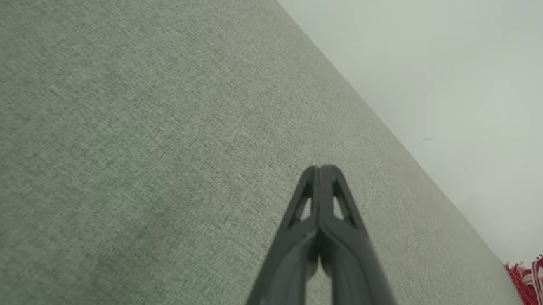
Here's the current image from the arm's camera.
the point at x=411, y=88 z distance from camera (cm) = 57.5
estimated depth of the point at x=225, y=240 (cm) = 16.8
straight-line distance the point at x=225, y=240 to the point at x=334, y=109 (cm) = 18.9
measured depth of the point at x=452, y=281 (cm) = 30.4
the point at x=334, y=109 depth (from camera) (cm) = 31.7
